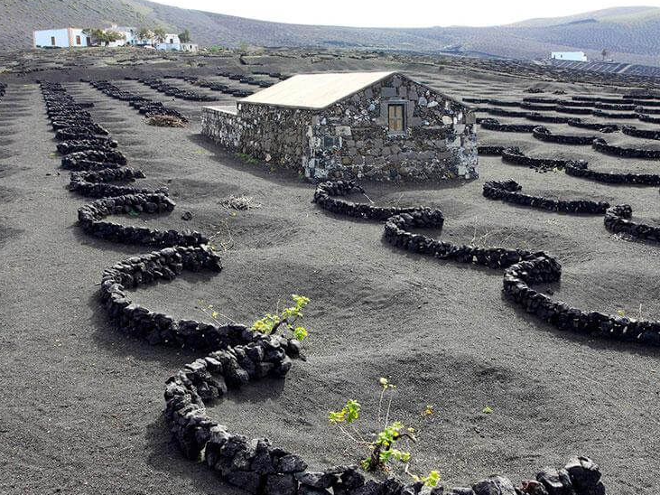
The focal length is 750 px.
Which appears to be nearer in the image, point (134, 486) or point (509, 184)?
point (134, 486)

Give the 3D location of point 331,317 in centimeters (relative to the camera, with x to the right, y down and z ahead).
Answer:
(4, 123, 1313)

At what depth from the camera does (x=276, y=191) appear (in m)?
23.3

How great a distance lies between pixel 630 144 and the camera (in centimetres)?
3412

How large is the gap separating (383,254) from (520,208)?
21.9 ft

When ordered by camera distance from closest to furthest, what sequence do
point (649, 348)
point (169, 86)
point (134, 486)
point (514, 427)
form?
1. point (134, 486)
2. point (514, 427)
3. point (649, 348)
4. point (169, 86)

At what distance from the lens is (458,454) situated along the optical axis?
8723mm

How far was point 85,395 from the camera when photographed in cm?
995

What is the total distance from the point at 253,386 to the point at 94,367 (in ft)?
7.78

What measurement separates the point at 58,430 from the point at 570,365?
7.09 meters

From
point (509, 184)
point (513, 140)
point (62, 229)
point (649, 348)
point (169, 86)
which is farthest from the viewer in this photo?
point (169, 86)

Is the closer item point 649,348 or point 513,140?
point 649,348

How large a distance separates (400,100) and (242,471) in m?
18.8

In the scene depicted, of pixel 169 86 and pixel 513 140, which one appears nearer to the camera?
pixel 513 140

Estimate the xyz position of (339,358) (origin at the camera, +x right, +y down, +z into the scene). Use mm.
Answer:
(152, 1664, 11270)

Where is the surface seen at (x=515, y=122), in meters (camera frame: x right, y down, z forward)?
(10.68, -7.18, 42.50)

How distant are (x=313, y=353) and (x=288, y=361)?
3.51 feet

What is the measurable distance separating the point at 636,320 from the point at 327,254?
6723 mm

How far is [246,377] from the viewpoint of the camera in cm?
1015

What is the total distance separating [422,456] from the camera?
28.4 ft

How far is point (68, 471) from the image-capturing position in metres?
8.13

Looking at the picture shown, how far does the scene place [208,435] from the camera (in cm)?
828

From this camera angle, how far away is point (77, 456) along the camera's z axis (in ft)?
27.7
